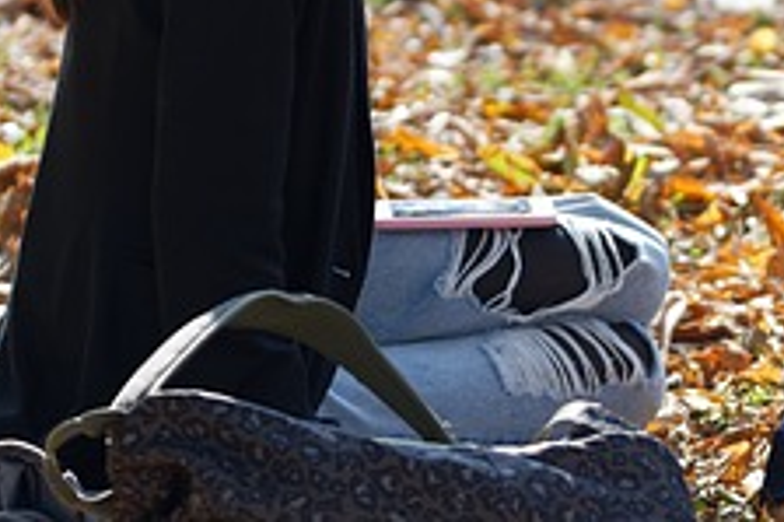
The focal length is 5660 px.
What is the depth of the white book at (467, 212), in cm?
813.2
